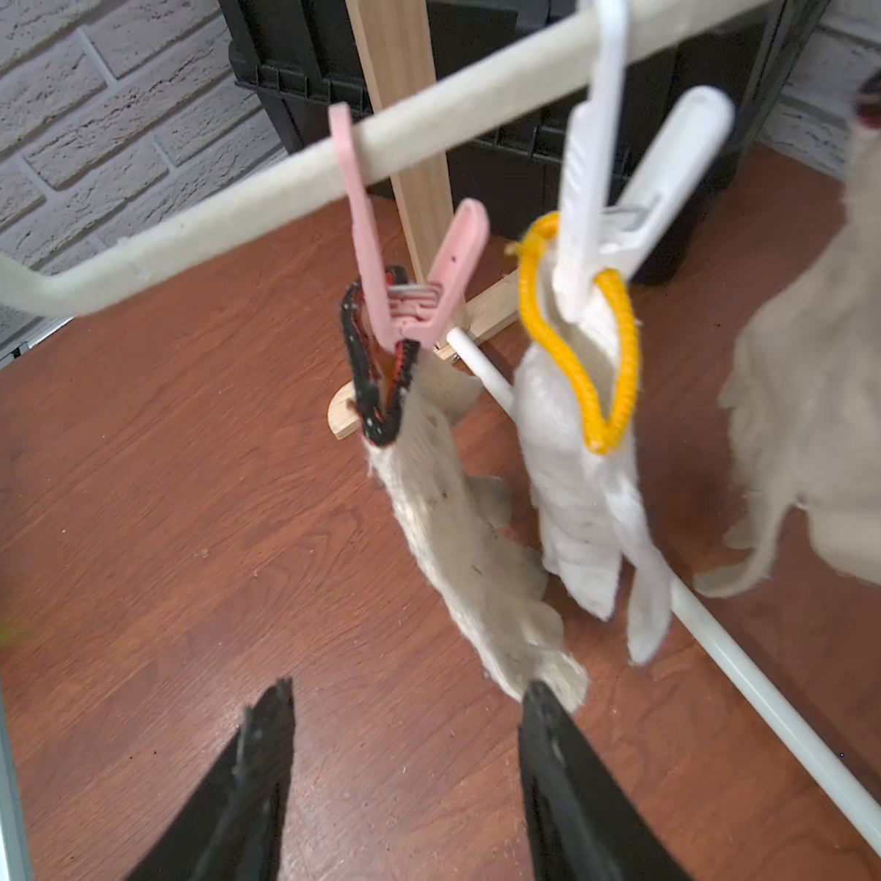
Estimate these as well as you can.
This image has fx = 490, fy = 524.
Prompt: Measured only along the gripper's pointing direction, how far away from the fingertips is the pink clip at column 411, row 310? Report lengths in inches. Digits only.
Response: 3.7

Prompt: pointing at the pink clip at column 411, row 310: required horizontal and vertical move
Report lengths in inches. Digits only. Positive means left and down.
Response: [+0.0, -2.0]

